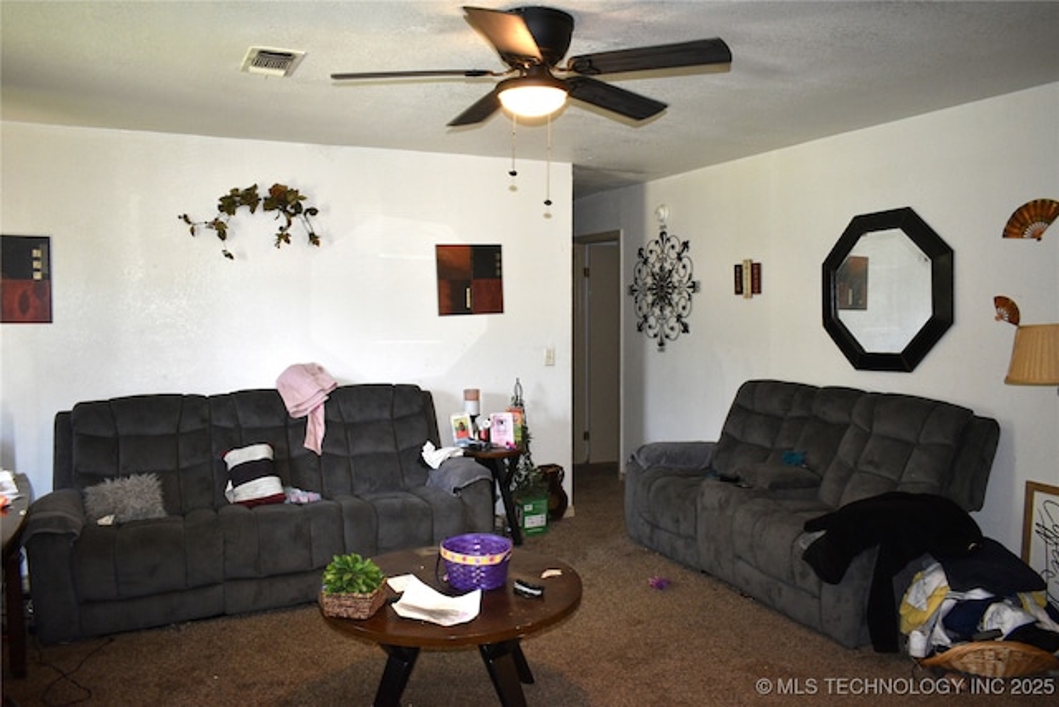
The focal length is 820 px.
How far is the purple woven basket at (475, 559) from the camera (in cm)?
281.2
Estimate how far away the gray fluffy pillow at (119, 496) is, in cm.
387.1
